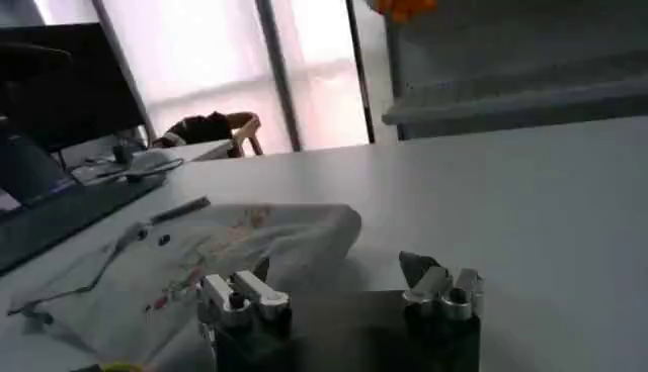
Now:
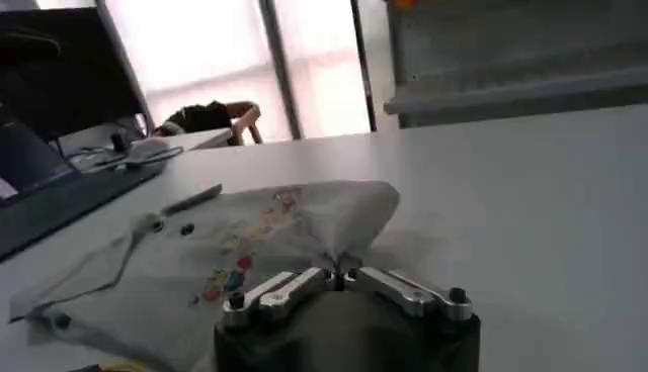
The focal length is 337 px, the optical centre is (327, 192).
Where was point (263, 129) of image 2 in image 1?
[264, 140]
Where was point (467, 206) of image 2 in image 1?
[458, 219]
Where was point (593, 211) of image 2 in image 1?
[579, 224]
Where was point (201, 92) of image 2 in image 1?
[203, 103]
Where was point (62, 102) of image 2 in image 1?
[65, 115]
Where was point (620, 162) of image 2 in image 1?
[607, 174]
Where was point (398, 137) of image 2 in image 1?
[394, 151]
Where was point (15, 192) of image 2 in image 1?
[18, 205]
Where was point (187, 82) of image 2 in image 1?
[189, 93]
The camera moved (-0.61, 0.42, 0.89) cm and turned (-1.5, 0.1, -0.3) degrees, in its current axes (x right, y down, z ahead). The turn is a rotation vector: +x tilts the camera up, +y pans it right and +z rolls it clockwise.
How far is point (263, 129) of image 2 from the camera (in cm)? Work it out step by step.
Match in image 1: (264, 140)
Lens distortion: small
With the camera's turn undone = (264, 140) rotated by (1.5, -0.1, 0.3) degrees = (263, 131)
Shift in y = 131 - 129 = 2 px, too small to triangulate
Depth by eye: about 211.8 cm
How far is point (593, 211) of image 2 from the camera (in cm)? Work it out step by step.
Match in image 1: (579, 224)
Lens distortion: small
With the camera's turn undone = (579, 224) rotated by (1.5, -0.1, 0.3) degrees = (577, 216)
Shift in x = 577 - 593 = -16 px
Pixels from centre = 577 - 327 = 250 px
Depth = (focal length * move right - pixels from centre * move ahead) / shift = (337 * (-0.61) - 250 * 0.89) / (-16) = (-205.57 - 222.5) / (-16) = -428.07 / (-16) = 26.8 cm
